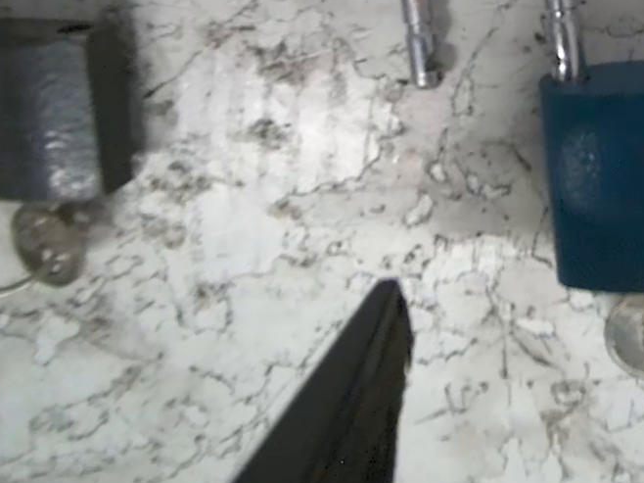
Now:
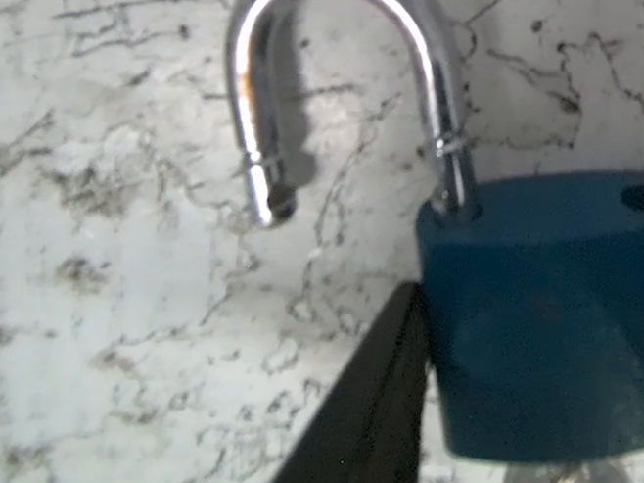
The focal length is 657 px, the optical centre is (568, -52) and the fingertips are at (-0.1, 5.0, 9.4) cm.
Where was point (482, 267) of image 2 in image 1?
[589, 116]
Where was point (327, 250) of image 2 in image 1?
[459, 119]
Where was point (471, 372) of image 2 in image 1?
[577, 208]
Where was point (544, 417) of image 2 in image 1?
[639, 248]
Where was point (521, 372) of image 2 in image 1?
[619, 207]
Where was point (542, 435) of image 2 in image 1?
[638, 263]
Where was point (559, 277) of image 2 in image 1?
out of view
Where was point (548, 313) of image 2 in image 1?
[643, 155]
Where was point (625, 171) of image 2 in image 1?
out of view
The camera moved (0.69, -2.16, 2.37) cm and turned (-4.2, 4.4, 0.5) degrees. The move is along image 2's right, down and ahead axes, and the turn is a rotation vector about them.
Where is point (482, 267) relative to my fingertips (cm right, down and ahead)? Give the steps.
In image 1: (589, 116)
Lens distortion: small
Corrected for the turn = (589, 116) rotated by (4.2, -4.4, -0.5) degrees = (540, 66)
Parallax in y = 66 - 267 = -201 px
Pixels from centre = 66 - (-52) = 118 px
Depth = (focal length × move down - pixels from centre × move ahead) / parallax = (657 × (-2.16) - 118 × 2.37) / (-201) = (-1419.12 - 279.66) / (-201) = -1698.78 / (-201) = 8.5 cm
Right of the camera ≈ -1.1 cm
Down from the camera ≈ 3.9 cm
From the fingertips = (right, down, depth) - fingertips = (-1.1, 3.9, 8.5) - (-0.1, 5.0, 9.4) = (-1.0, -1.1, -0.9) cm
Between the fingers? maybe
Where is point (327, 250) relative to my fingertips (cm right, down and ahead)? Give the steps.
In image 1: (459, 119)
Lens distortion: small
Corrected for the turn = (459, 119) rotated by (4.2, -4.4, -0.5) degrees = (410, 72)
Parallax in y = 72 - 250 = -178 px
Pixels from centre = 72 - (-52) = 124 px
Depth = (focal length × move down - pixels from centre × move ahead) / parallax = (657 × (-2.16) - 124 × 2.37) / (-178) = (-1419.12 - 293.88) / (-178) = -1713 / (-178) = 9.6 cm
Right of the camera ≈ -3.5 cm
Down from the camera ≈ 4.1 cm
From the fingertips = (right, down, depth) - fingertips = (-3.5, 4.1, 9.6) - (-0.1, 5.0, 9.4) = (-3.4, -0.9, 0.2) cm
Between the fingers? maybe
